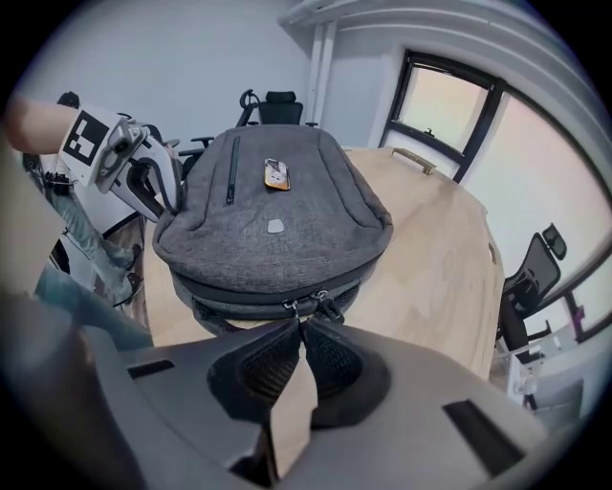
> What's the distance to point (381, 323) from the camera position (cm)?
14.2 cm from the camera.
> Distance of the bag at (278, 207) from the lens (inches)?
Looks like 7.6 in.
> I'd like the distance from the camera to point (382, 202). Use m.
That's 0.297 m.
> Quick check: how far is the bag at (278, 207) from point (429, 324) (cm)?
Best guess: 25.8 cm.
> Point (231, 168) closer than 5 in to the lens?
Nope.
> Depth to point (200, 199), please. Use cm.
Roughly 17.2 cm from the viewpoint.
